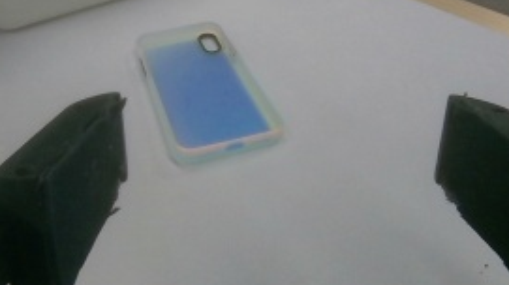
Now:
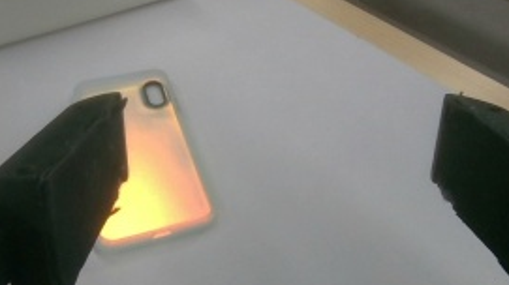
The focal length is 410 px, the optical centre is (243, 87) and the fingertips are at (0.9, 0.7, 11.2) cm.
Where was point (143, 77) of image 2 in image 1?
[198, 30]
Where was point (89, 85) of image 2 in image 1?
[149, 38]
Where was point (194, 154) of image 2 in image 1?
[253, 86]
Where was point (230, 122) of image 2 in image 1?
[283, 62]
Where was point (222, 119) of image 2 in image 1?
[275, 60]
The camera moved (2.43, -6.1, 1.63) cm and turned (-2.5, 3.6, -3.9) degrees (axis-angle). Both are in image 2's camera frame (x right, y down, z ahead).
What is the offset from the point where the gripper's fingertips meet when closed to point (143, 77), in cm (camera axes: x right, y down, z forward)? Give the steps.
In image 1: (198, 30)
Lens distortion: small
Corrected for the turn = (198, 30) rotated by (2.5, -3.6, 3.9) degrees = (176, 7)
Parallax in y = 7 - 77 = -70 px
Pixels from centre = 7 - 87 = -80 px
Depth = (focal length * move down - pixels from centre * move ahead) / parallax = (410 * (-6.1) - (-80) * 1.63) / (-70) = (-2501 - (-130.4)) / (-70) = -2370.6 / (-70) = 33.9 cm
Right of the camera = (x - centre x) * depth / focal length = (143 - 243) * 33.9 / 410 = -8.3 cm
Down from the camera = (y - centre y) * depth / focal length = (77 - 87) * 33.9 / 410 = -0.8 cm
From the fingertips = (right, down, depth) - fingertips = (-8.3, -0.8, 33.9) - (0.9, 0.7, 11.2) = (-9.2, -1.5, 22.7) cm
Is that point where the fingertips would close? no
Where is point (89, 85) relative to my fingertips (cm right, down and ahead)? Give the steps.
In image 1: (149, 38)
Lens distortion: small
Corrected for the turn = (149, 38) rotated by (2.5, -3.6, 3.9) degrees = (125, 11)
Parallax in y = 11 - 85 = -74 px
Pixels from centre = 11 - 87 = -76 px
Depth = (focal length * move down - pixels from centre * move ahead) / parallax = (410 * (-6.1) - (-76) * 1.63) / (-74) = (-2501 - (-123.88)) / (-74) = -2377.12 / (-74) = 32.1 cm
Right of the camera = (x - centre x) * depth / focal length = (89 - 243) * 32.1 / 410 = -12.1 cm
Down from the camera = (y - centre y) * depth / focal length = (85 - 87) * 32.1 / 410 = -0.2 cm
From the fingertips = (right, down, depth) - fingertips = (-12.1, -0.2, 32.1) - (0.9, 0.7, 11.2) = (-13.0, -0.9, 20.9) cm
Is that point where the fingertips would close? no
